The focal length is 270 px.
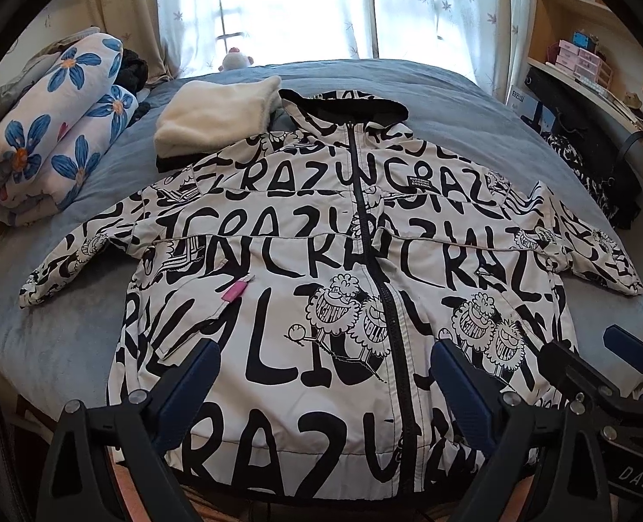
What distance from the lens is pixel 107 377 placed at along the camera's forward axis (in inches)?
8.64

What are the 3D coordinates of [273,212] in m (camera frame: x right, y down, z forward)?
(-0.070, -0.071, 0.381)

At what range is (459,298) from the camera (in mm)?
258

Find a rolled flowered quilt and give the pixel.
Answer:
[60,134]

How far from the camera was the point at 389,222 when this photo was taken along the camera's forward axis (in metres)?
0.371

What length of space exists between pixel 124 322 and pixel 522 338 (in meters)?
0.450

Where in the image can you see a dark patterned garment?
(586, 180)

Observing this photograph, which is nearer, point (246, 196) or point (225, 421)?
point (225, 421)

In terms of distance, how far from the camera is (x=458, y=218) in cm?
36.6

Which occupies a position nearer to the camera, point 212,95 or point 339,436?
point 339,436

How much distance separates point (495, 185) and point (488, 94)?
2.592ft

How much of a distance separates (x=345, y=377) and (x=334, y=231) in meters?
0.205

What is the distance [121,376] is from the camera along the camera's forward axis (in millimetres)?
196

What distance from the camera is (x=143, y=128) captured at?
67.8cm

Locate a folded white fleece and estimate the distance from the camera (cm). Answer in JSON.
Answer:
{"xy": [216, 112], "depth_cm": 49.3}

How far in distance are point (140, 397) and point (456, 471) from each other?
227mm

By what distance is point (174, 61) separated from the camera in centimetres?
94.6

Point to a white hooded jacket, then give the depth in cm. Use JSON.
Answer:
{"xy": [325, 251], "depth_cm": 33.2}

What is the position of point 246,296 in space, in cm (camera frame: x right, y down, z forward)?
(-7.9, 3.7, 27.6)

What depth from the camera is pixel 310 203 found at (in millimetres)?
394

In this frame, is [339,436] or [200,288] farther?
[200,288]
